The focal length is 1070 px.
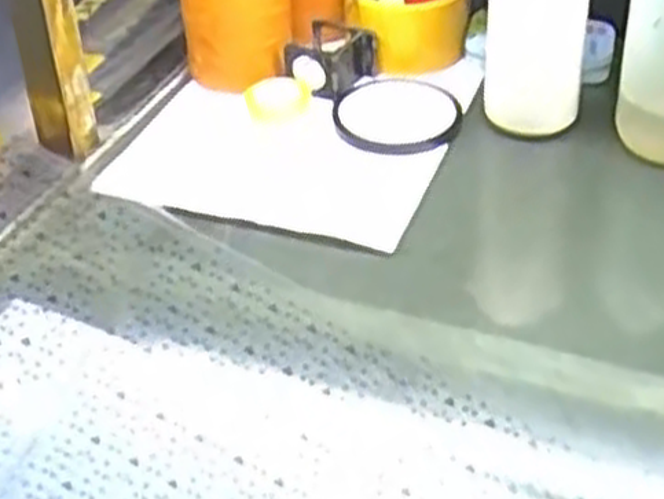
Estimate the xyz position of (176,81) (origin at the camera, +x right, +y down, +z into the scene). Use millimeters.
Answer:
(-119, -128, 807)

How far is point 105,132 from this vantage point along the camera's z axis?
30.14 inches

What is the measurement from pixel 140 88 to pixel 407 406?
0.44 meters

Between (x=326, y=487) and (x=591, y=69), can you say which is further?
(x=591, y=69)

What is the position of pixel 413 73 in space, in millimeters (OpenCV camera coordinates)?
(63, -136, 816)

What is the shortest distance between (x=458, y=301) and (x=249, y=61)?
0.889 feet

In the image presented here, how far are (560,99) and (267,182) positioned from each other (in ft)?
0.71

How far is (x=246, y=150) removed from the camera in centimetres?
76.3

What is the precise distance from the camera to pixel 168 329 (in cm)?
46.2

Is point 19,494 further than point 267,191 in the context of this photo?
No

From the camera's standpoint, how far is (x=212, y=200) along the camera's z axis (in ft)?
2.53

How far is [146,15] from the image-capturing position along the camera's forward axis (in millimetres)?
884

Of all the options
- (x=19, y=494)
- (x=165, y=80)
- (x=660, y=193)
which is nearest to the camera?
(x=19, y=494)

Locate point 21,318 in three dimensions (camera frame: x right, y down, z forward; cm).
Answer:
(-13.3, 2.9, 45.9)

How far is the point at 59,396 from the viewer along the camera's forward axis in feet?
1.48

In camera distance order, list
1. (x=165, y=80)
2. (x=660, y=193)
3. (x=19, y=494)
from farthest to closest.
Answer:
(x=165, y=80) → (x=660, y=193) → (x=19, y=494)

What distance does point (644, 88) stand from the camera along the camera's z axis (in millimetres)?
680

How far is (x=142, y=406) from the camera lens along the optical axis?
0.45 m

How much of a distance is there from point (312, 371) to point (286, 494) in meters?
0.05

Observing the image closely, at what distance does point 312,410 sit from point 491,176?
32.9 cm

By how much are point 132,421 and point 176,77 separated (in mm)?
415

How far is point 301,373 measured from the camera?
45.6 cm
